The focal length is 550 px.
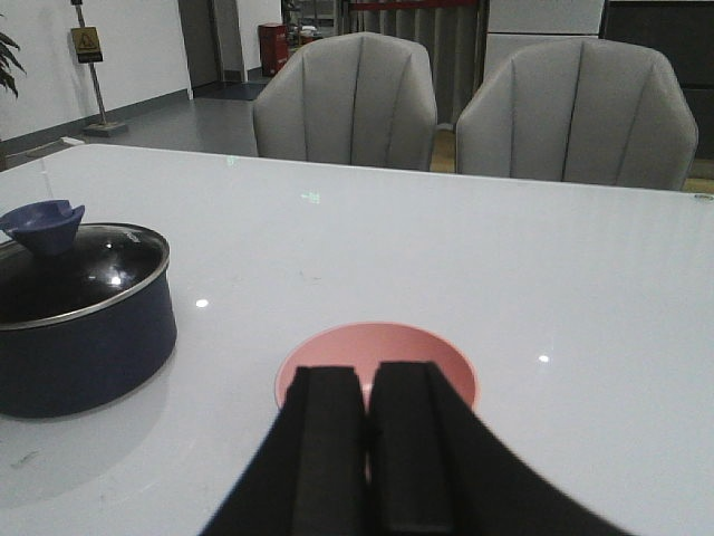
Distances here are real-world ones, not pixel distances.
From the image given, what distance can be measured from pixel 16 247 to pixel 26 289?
0.096 meters

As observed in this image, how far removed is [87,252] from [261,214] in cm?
34.1

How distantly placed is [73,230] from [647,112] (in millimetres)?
1125

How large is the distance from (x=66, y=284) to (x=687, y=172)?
112.1cm

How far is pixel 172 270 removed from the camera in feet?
2.078

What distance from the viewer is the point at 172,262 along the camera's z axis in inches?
25.65

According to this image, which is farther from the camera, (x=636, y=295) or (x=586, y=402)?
(x=636, y=295)

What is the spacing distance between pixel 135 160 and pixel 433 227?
60.1 cm

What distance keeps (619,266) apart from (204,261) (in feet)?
1.566

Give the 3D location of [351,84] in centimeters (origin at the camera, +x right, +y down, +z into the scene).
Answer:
(-0.5, -44.7, 144.2)

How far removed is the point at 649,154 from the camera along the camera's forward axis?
1141 mm

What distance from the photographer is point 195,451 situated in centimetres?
39.0

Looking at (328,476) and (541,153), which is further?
(541,153)

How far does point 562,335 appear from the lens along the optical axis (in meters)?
0.508

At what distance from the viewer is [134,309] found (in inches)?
16.38

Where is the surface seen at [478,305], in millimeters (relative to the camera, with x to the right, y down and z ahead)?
(125, 51, 556)

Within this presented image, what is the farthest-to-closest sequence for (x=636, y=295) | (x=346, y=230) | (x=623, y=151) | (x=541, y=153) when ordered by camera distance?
(x=541, y=153) > (x=623, y=151) > (x=346, y=230) > (x=636, y=295)

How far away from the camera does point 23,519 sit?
1.127ft

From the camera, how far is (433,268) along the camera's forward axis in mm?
628

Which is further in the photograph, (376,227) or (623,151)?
(623,151)

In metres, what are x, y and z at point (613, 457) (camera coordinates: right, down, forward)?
(0.177, 0.138, 0.380)

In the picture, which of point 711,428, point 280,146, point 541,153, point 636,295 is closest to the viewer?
point 711,428

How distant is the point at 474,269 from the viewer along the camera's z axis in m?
0.623
